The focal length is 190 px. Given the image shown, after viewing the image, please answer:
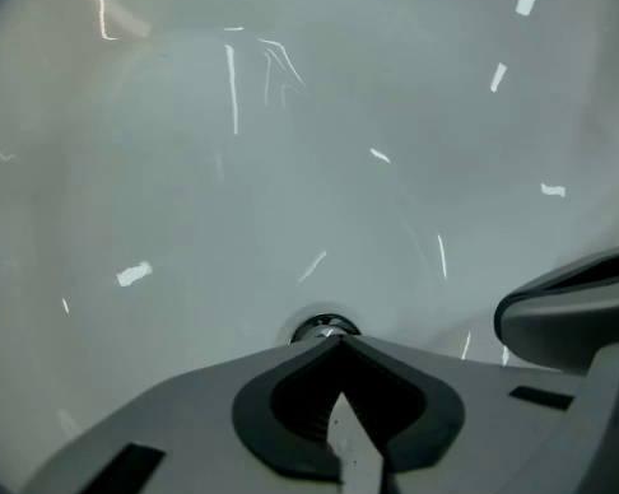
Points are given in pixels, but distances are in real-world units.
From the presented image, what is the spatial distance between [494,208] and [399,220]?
112 mm

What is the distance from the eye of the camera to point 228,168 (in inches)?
6.34

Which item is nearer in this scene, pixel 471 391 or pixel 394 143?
pixel 471 391

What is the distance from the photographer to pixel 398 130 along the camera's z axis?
0.565 ft

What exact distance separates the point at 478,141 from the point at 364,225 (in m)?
0.165

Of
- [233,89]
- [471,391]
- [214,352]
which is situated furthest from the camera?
[233,89]

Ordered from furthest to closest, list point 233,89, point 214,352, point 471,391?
point 233,89 > point 214,352 > point 471,391

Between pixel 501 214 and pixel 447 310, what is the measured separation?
120 mm

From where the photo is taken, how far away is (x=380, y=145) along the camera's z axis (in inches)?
6.88

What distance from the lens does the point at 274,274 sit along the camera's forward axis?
0.493 feet

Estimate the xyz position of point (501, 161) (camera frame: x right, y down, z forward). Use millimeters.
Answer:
(209, -97, 139)

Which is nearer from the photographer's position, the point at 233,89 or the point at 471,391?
the point at 471,391

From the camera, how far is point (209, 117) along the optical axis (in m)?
0.170

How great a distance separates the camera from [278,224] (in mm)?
160

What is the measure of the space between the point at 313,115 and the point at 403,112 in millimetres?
100

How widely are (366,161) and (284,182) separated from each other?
84mm

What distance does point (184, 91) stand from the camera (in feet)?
0.566

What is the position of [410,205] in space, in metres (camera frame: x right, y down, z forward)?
(0.100, -0.042, 0.172)

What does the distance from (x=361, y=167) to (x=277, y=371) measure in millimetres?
179

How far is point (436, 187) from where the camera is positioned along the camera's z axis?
0.553ft

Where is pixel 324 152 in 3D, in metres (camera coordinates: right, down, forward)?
(0.013, -0.094, 0.178)

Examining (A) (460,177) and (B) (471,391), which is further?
(A) (460,177)

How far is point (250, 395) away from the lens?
0.052m
